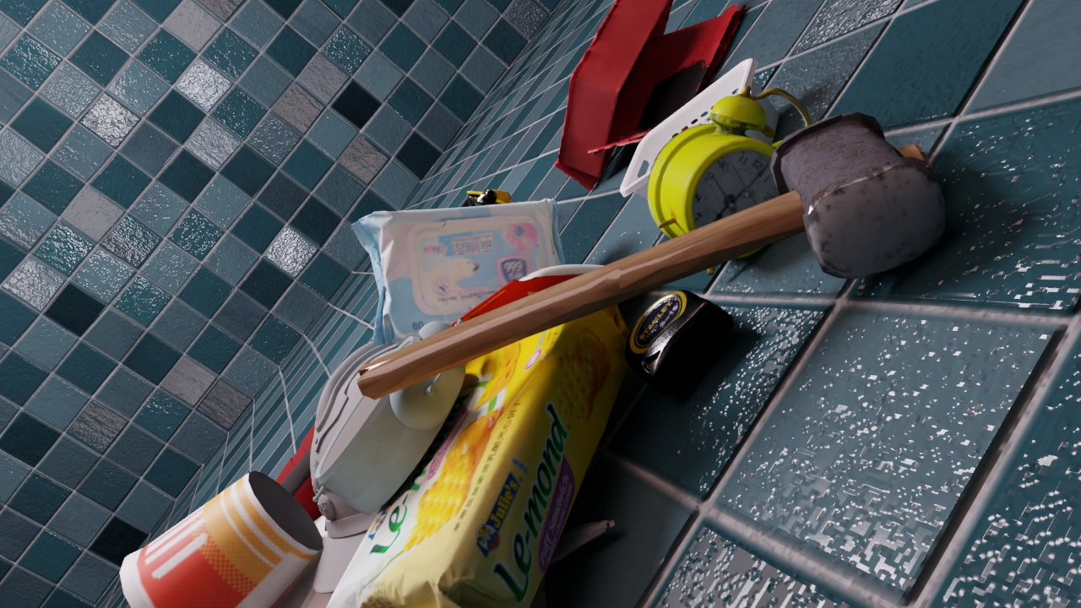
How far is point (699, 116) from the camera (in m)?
0.592
